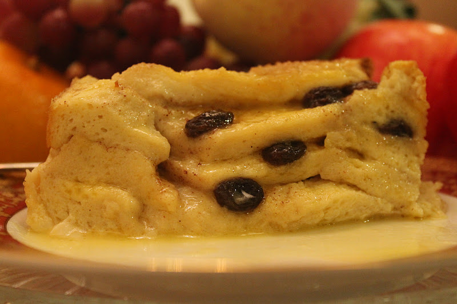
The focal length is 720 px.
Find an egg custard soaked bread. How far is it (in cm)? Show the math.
Pixel: (233, 150)
Edges: (27, 173), (424, 133)
Apparent size = √((424 − 27)² + (173 − 133)²) = 399 px
Actual size ≈ 10.8 cm
Distance from the camera = focal length × actual size ÷ apparent size = 720 × 10.8 ÷ 399 = 19.5 cm
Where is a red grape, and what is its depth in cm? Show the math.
Pixel: (57, 29)
Edges: (52, 10), (62, 48)
Apparent size = √((62 − 52)² + (48 − 10)²) = 39 px
Actual size ≈ 1.6 cm
Distance from the camera = focal length × actual size ÷ apparent size = 720 × 1.6 ÷ 39 = 29.5 cm
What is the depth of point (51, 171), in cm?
19.0
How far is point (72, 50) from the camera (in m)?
0.31
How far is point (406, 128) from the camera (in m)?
0.20
